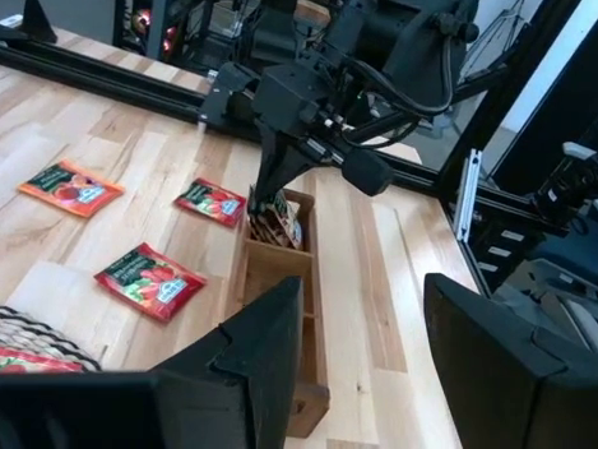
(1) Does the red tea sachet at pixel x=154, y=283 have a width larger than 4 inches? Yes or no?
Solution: no
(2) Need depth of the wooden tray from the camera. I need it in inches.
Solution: 16.2 inches
